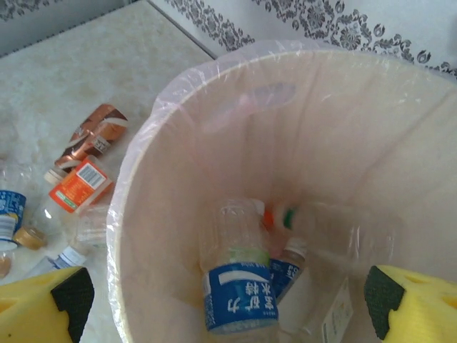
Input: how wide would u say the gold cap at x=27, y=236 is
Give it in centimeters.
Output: 2.9 cm
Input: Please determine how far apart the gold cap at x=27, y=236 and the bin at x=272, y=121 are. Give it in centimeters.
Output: 38.4 cm
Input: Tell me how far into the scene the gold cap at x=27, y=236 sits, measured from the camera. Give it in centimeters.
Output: 40.0 cm
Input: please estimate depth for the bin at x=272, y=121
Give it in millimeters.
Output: 259 mm
